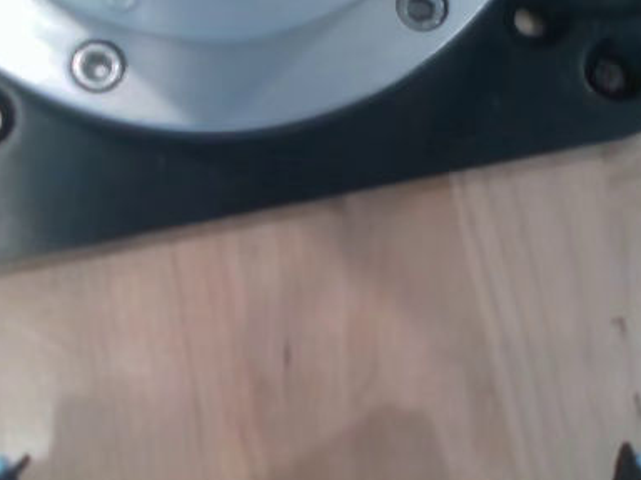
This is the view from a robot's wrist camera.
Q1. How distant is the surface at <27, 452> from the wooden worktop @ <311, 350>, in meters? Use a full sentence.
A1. From the wooden worktop @ <311, 350> to the surface at <27, 452> it is 0.051 m.

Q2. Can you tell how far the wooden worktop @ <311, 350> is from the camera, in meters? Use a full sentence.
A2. The photo places the wooden worktop @ <311, 350> at a depth of 0.181 m.

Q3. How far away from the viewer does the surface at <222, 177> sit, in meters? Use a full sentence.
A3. Judging by eye, the surface at <222, 177> is 0.161 m from the camera.

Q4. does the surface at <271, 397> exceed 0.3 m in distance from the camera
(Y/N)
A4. N

